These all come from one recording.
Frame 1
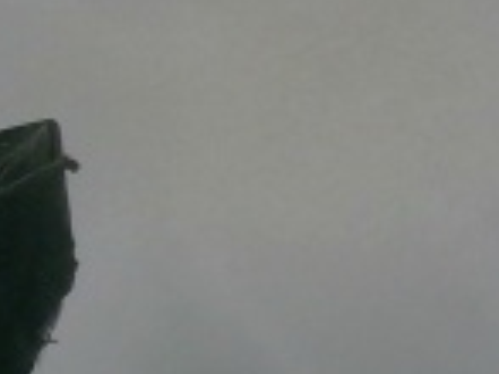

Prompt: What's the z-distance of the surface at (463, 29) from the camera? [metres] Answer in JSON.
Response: {"estimate_m": 0.248}

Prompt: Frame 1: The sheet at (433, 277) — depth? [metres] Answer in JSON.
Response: {"estimate_m": 0.180}

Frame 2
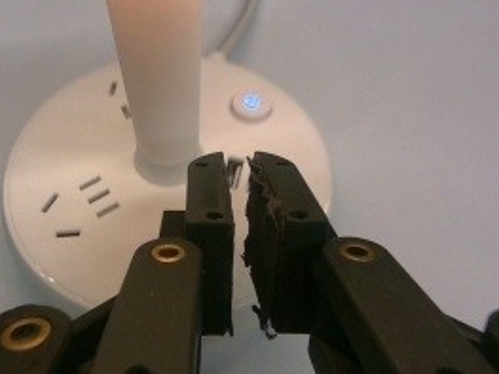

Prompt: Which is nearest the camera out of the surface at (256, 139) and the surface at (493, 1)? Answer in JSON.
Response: {"estimate": "surface at (256, 139)"}

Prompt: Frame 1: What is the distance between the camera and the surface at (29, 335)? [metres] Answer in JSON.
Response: {"estimate_m": 0.088}

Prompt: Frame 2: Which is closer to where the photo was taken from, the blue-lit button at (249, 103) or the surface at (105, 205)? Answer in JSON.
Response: {"estimate": "surface at (105, 205)"}

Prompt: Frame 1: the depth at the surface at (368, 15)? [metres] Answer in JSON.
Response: {"estimate_m": 0.259}

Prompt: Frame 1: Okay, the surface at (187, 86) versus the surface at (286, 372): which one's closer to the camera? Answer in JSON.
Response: {"estimate": "surface at (286, 372)"}

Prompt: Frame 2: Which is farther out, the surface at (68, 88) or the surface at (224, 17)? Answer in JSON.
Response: {"estimate": "surface at (224, 17)"}

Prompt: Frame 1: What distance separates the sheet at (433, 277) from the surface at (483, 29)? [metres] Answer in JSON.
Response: {"estimate_m": 0.108}

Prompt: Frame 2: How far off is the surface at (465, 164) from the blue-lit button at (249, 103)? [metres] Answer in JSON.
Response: {"estimate_m": 0.107}

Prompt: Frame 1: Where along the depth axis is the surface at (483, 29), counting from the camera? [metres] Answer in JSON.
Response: {"estimate_m": 0.247}

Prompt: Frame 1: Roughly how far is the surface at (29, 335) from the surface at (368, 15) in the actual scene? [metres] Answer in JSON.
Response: {"estimate_m": 0.199}

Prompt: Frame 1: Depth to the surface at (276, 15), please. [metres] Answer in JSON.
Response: {"estimate_m": 0.265}

